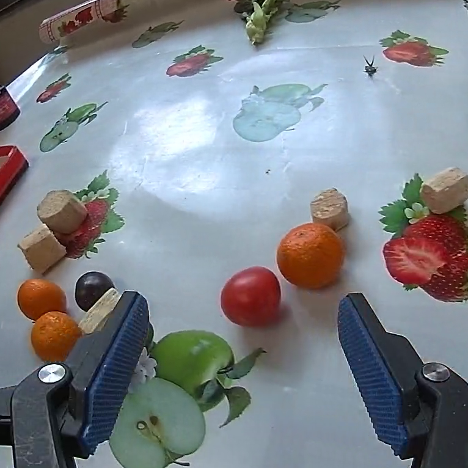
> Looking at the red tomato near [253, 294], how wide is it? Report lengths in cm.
3
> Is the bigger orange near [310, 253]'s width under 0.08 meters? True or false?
true
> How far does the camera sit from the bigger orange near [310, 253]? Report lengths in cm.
19
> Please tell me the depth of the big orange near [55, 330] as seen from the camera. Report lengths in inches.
8
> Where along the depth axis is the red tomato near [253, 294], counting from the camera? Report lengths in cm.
19
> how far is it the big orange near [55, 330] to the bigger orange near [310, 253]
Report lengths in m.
0.16
